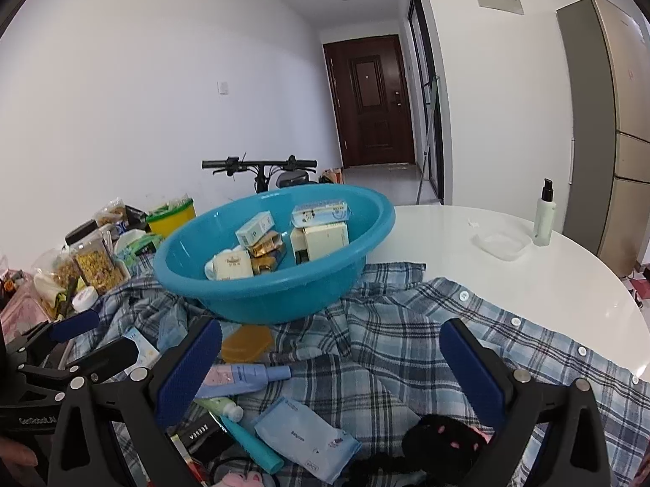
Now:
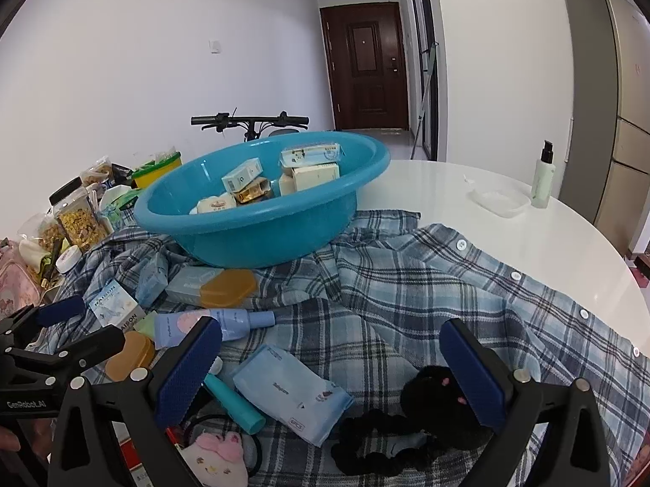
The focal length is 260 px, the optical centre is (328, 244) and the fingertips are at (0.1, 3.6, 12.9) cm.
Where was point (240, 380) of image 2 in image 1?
[261, 428]
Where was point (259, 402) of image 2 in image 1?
[278, 447]
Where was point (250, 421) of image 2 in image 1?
[270, 463]
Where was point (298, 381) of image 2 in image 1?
[312, 429]
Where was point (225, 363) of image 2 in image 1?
[245, 412]
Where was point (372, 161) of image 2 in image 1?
[379, 222]
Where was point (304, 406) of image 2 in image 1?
[318, 451]
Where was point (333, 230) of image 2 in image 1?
[343, 287]
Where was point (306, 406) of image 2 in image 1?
[320, 451]
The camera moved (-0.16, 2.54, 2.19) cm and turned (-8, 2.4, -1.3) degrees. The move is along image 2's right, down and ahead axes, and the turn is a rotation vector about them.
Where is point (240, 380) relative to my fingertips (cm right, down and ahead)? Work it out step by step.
In image 1: (261, 428)
Lens distortion: too large to triangulate
Estimated depth ≈ 15.7 cm
Right of the camera ≈ -6.2 cm
Down from the camera ≈ 9.6 cm
Offset = (right, down, depth) − fingertips = (-6.2, 9.6, 15.7) − (0.1, 3.6, 12.9) = (-6.3, 6.0, 2.8) cm
Would the fingertips close on that exact spot? no
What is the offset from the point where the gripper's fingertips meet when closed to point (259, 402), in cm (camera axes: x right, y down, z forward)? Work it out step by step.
In image 1: (278, 447)
Lens distortion: too large to triangulate
Estimated depth ≈ 14.2 cm
Right of the camera ≈ -4.5 cm
Down from the camera ≈ 10.3 cm
Offset = (right, down, depth) − fingertips = (-4.5, 10.3, 14.2) − (0.1, 3.6, 12.9) = (-4.6, 6.7, 1.3) cm
Would the fingertips close on that exact spot? no
